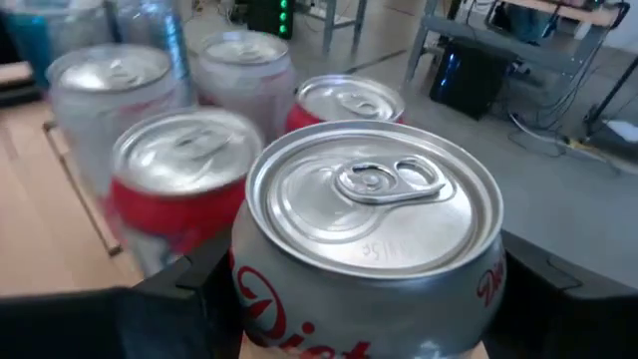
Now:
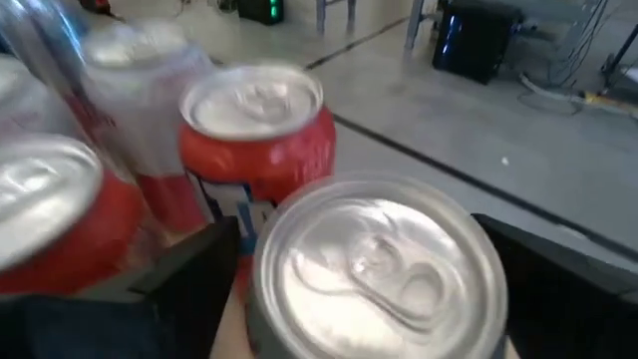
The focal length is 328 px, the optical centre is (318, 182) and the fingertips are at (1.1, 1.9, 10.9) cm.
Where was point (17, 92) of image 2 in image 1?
[166, 72]
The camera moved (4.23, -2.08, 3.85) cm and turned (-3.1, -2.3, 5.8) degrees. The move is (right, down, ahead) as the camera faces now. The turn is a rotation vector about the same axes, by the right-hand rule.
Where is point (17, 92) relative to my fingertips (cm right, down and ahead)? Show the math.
Same point in image 1: (166, 72)
Lens distortion: small
With the camera's turn undone = (166, 72) rotated by (3.1, 2.3, -5.8) degrees = (168, 70)
Shift in x = 168 - 17 = 151 px
Pixels from centre = 168 - 318 = -150 px
Depth = (focal length * move right - pixels from centre * move ahead) / shift = (328 * 4.23 - (-150) * 3.85) / 151 = (1387.44 - (-577.5)) / 151 = 1964.94 / 151 = 13.0 cm
Right of the camera ~ -12.1 cm
Down from the camera ~ -3.6 cm
From the fingertips = (right, down, depth) - fingertips = (-12.1, -3.6, 13.0) - (1.1, 1.9, 10.9) = (-13.2, -5.5, 2.1) cm
Would the fingertips close on that exact spot? no
